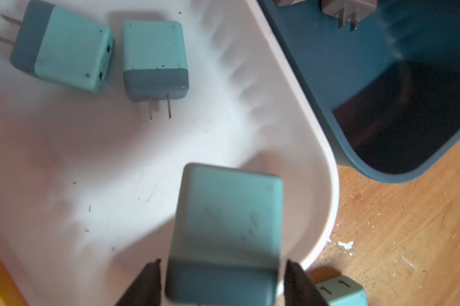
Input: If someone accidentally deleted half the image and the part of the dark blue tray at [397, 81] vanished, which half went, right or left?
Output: right
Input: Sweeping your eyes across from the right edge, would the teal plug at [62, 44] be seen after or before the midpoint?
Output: after
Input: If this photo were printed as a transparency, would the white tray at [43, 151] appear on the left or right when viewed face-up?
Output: left
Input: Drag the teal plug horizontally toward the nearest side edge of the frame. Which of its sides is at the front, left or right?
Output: left
